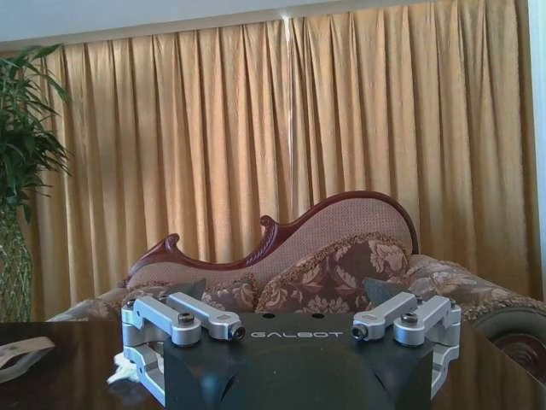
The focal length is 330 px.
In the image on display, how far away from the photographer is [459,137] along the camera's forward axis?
2.319m

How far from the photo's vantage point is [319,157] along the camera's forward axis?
2431 mm

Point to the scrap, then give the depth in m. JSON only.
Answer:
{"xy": [21, 354], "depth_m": 0.530}

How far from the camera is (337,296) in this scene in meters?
1.544

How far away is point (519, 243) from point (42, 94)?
3.674 m

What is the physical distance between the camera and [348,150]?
2.417 metres

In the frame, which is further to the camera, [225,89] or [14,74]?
[225,89]

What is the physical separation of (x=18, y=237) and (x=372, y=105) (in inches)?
96.79

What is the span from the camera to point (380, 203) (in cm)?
182.4

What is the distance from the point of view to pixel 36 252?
2.610 metres

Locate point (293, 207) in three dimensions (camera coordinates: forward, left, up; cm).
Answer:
(241.5, -17.6, 0.2)

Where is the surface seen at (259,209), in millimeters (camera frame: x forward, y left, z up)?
(2460, 71, -17)

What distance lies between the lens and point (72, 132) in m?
2.586

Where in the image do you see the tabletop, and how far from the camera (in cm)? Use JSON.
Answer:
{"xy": [69, 376], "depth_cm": 51.2}

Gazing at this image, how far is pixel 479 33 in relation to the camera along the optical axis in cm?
230.1

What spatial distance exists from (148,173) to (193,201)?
41.1cm

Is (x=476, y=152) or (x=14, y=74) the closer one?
(x=14, y=74)

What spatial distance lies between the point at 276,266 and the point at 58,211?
1.894 metres
